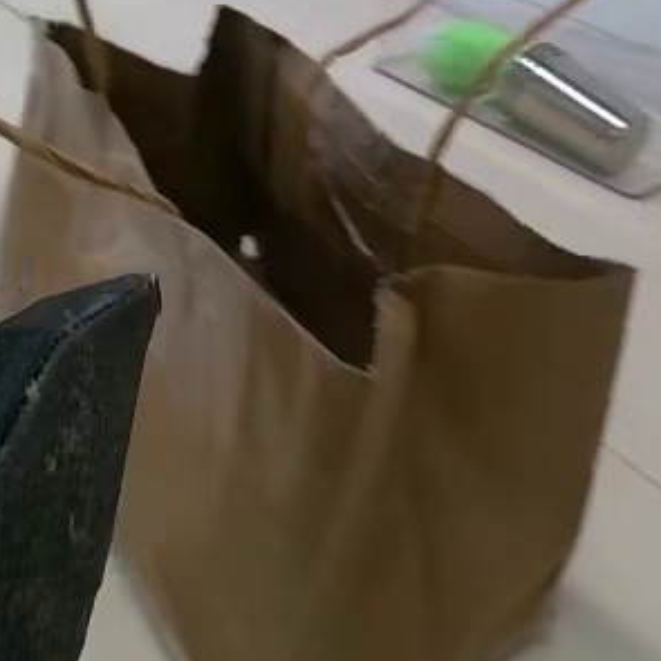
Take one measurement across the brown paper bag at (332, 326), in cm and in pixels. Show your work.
Real span ≈ 21.1 cm
Edges: (200, 68), (502, 656)
Span in the image = √((502 - 200)² + (656 - 68)²) = 661 px
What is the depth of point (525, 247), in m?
0.222
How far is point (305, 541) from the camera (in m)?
0.181
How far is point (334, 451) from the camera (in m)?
0.171
